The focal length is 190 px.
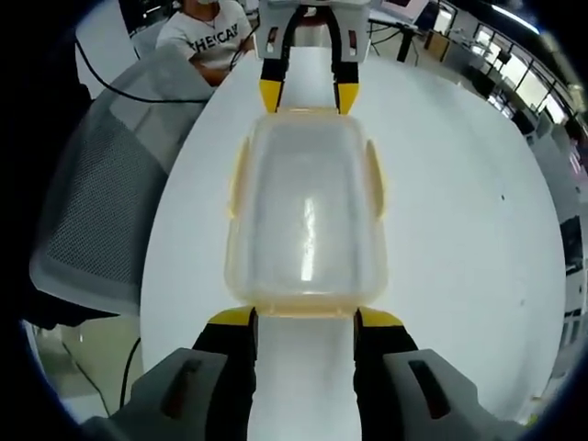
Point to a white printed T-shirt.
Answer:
[204, 39]

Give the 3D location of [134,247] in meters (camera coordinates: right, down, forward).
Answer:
(-0.238, 0.034, 0.201)

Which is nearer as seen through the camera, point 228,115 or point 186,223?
point 186,223

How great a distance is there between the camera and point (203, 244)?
19.9cm

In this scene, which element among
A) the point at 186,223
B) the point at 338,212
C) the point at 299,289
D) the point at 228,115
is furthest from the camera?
the point at 228,115

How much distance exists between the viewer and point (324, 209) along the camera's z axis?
180 millimetres

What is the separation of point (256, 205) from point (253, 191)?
0.053ft

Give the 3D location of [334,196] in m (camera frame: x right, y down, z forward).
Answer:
(0.032, -0.027, 0.184)

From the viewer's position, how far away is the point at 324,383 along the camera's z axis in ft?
0.478

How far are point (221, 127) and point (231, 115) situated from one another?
3.1 centimetres

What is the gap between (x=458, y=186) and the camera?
22.6 cm

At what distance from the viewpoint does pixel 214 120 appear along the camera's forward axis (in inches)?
10.77

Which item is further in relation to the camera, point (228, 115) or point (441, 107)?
point (441, 107)

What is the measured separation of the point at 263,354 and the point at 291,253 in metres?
0.108

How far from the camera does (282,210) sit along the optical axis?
0.180m

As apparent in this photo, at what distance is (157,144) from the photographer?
234mm

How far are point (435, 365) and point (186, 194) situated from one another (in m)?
0.284

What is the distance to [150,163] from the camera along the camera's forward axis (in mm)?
228
